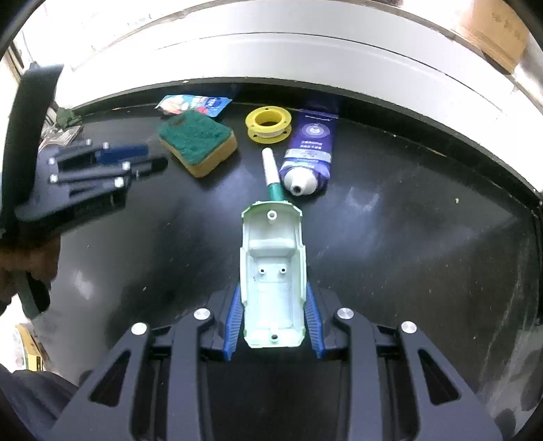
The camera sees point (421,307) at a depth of 14.9 centimeters.
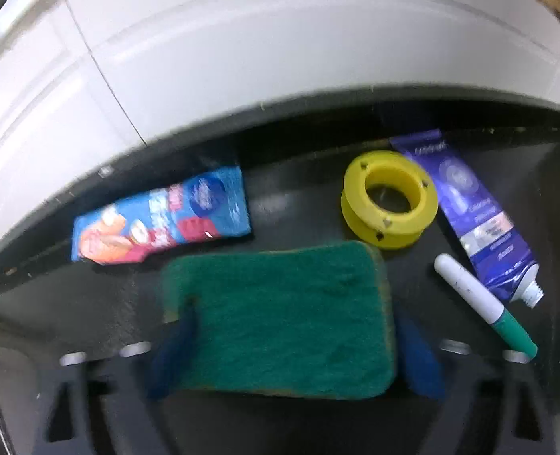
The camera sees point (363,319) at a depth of 8.6 centimeters.
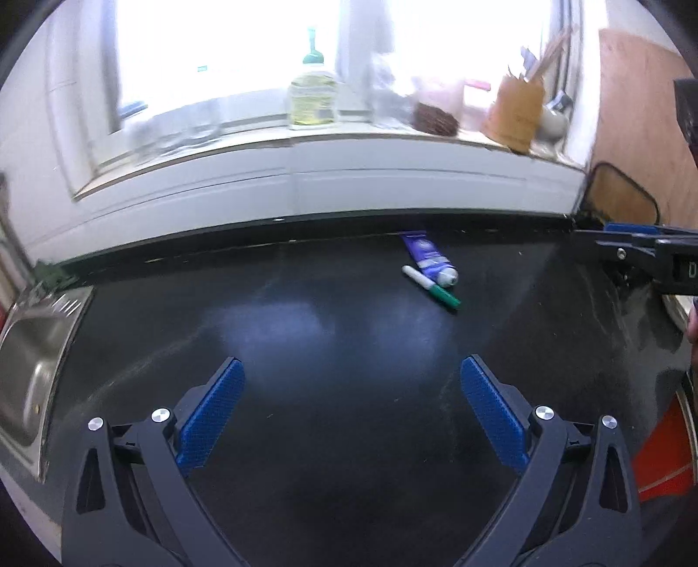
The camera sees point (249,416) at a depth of 23.4 centimeters.
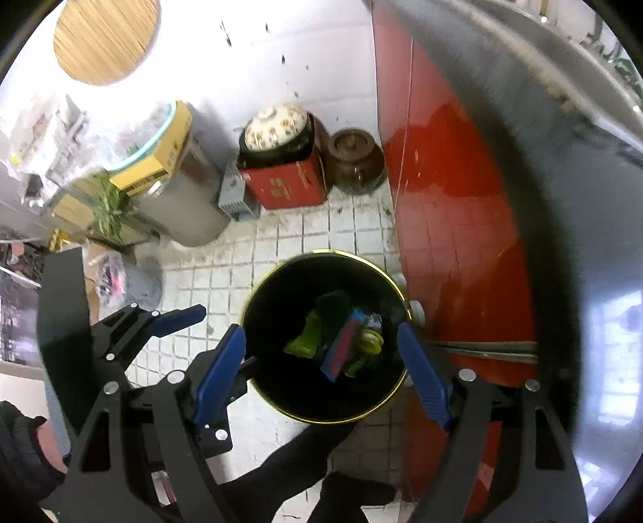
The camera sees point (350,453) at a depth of 64.7 centimeters.
